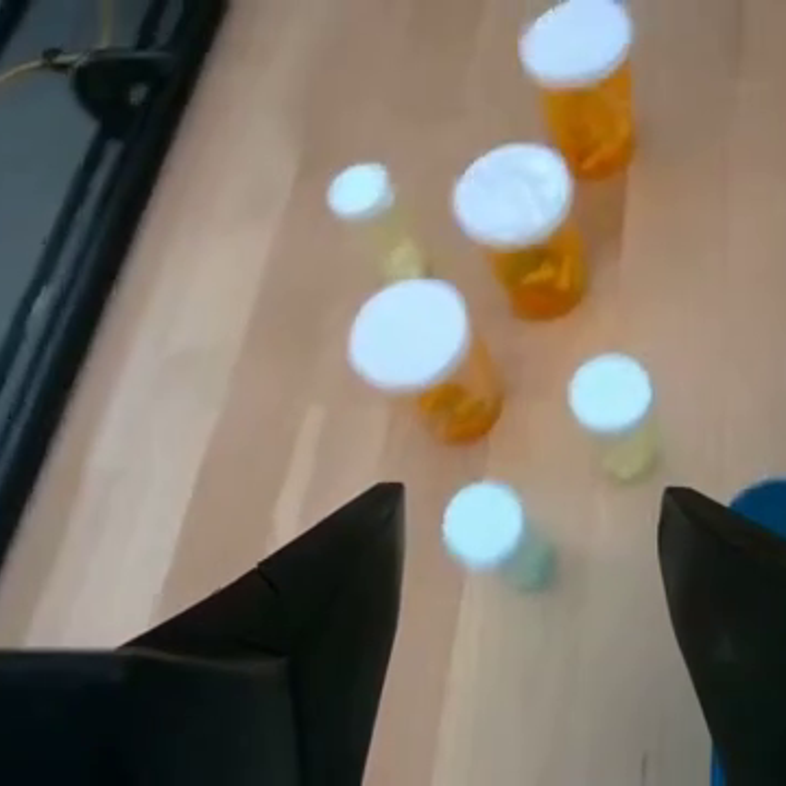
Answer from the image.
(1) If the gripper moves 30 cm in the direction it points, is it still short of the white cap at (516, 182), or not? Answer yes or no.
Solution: No.
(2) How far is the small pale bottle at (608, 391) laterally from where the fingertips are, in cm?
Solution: Right by 3.2 cm.
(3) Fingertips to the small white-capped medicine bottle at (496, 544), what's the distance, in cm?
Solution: 10.6 cm.
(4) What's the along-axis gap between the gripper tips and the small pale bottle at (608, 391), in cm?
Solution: 11.0 cm.
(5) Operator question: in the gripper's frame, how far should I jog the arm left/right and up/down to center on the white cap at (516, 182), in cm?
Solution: Right by 0.6 cm, up by 4.2 cm.
